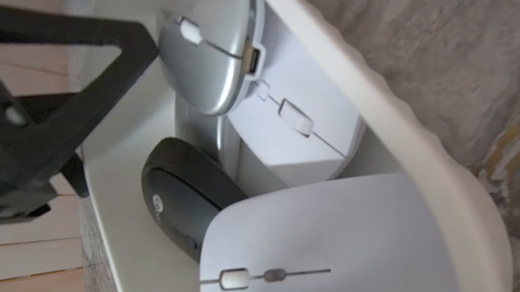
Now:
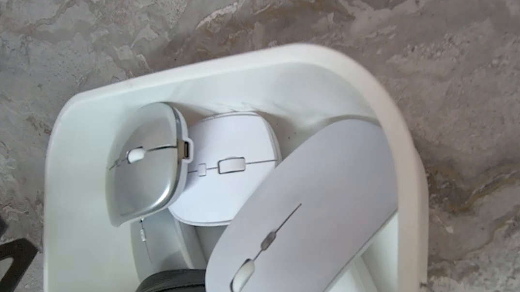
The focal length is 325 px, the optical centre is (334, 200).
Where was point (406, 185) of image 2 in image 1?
moved
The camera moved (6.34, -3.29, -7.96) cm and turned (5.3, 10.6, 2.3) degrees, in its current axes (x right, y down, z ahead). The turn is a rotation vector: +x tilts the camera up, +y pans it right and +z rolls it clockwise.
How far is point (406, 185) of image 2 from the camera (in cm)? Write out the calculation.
Match in image 1: it moved, so can't triangulate
Depth ≈ 9.1 cm
